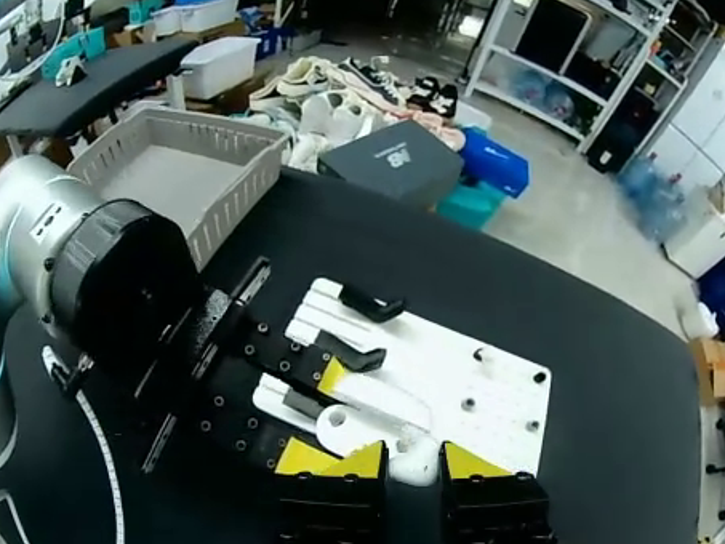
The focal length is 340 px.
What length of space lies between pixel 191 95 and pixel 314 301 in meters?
1.550

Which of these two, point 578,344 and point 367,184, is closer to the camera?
point 578,344

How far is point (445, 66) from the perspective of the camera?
120.96 inches

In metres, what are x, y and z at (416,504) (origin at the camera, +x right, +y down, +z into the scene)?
(0.044, 0.214, 0.255)

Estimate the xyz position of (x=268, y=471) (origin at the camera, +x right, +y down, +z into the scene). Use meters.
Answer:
(-0.045, 0.086, 0.127)

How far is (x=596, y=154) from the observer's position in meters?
2.362

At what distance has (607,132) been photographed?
2.216 m

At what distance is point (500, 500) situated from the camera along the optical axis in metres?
0.066

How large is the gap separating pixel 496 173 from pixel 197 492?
53.78 inches

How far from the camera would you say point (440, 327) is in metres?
0.362

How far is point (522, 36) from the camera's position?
2.039 metres

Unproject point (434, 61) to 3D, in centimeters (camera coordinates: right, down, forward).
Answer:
(66.9, -232.0, 310.4)

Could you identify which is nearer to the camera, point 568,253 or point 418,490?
point 418,490

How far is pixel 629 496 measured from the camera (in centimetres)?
25.1

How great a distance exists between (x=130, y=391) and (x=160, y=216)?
0.272 feet

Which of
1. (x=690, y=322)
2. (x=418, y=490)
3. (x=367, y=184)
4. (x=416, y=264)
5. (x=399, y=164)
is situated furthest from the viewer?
(x=690, y=322)

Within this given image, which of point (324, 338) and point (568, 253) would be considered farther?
point (568, 253)

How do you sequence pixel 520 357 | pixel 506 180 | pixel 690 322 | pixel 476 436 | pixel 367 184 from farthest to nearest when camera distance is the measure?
pixel 690 322 > pixel 506 180 > pixel 367 184 > pixel 520 357 > pixel 476 436

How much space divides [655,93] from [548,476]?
329.1 centimetres

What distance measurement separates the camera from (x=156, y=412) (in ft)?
0.426

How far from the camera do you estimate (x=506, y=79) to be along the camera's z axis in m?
2.533

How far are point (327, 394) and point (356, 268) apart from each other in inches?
10.40

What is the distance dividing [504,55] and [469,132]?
75.13 inches
